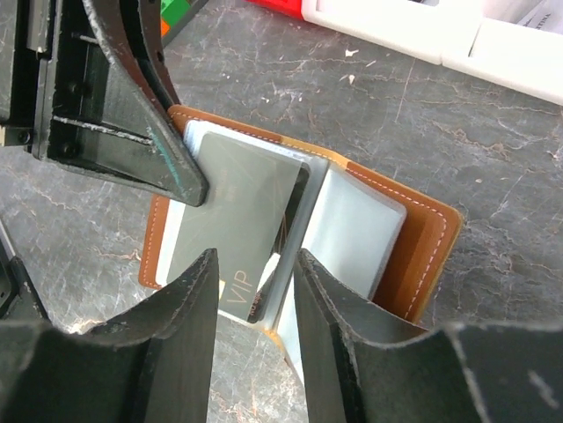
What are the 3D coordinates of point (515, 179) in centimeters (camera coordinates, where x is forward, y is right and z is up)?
(21.7, 13.0, 1.8)

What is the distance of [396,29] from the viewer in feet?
0.798

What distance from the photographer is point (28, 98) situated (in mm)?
176

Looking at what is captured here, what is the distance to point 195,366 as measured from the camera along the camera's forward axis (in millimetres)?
89

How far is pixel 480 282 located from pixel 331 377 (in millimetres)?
168

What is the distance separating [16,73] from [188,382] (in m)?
0.166

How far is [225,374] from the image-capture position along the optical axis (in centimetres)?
25.4

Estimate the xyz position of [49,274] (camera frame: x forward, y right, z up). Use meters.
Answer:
(0.378, -0.240, -0.065)

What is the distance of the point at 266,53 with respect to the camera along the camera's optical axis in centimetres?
34.3

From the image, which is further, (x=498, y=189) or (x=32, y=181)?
(x=32, y=181)

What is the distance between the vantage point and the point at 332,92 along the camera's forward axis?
0.295m

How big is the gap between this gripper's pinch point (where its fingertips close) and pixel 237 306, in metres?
0.055

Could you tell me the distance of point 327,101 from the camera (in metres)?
0.294

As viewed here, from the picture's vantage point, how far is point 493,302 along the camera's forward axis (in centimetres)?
20.2

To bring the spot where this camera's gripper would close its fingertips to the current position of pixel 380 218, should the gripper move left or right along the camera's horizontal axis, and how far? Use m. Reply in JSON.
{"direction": "right", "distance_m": 0.044}

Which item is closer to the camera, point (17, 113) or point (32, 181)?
point (17, 113)

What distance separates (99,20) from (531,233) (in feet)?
0.768

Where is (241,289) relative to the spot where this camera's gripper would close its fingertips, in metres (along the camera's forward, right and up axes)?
(0.041, -0.010, -0.022)

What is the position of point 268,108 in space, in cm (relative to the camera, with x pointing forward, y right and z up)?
(31.9, -1.1, 8.6)

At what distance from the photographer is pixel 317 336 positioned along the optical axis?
86mm

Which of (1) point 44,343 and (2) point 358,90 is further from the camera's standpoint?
(2) point 358,90

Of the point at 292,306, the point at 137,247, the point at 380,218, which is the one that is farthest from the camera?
the point at 137,247

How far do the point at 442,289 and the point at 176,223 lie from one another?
0.149 meters

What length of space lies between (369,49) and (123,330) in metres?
0.283

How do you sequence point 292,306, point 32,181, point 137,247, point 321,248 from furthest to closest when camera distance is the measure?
point 32,181 > point 137,247 > point 292,306 > point 321,248

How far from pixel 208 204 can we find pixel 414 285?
0.101 metres

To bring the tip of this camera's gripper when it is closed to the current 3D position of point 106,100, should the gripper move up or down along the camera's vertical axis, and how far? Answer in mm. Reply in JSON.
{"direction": "up", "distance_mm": 72}
